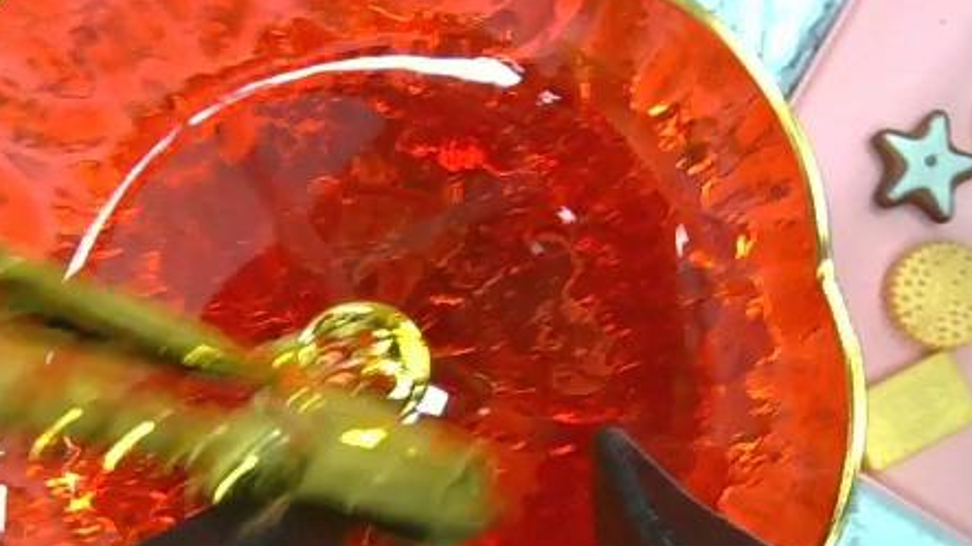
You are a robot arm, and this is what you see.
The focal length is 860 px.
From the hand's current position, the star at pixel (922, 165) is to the right.
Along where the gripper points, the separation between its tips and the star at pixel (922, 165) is 21.9 centimetres.
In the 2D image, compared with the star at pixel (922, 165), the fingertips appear lower.
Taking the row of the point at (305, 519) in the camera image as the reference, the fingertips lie above it.
